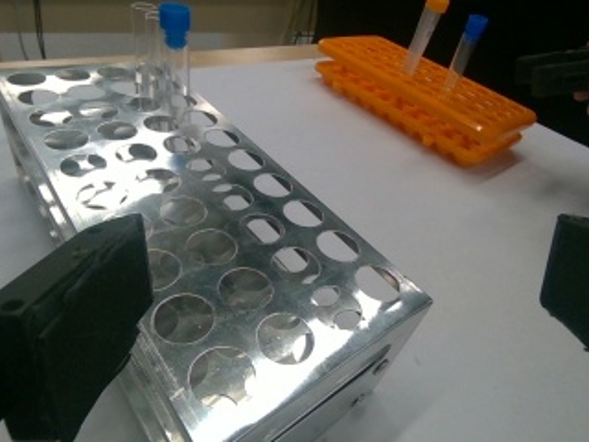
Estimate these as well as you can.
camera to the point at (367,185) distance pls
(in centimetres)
34.9 cm, roughly.
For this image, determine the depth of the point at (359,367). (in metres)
About 0.147 m from the camera.
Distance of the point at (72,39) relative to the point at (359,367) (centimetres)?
Just about 164.2 cm.
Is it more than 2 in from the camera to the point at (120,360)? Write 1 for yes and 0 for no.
1
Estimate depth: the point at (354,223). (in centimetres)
The camera is 30.5 cm from the point at (354,223).
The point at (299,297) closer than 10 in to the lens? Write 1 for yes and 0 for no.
1
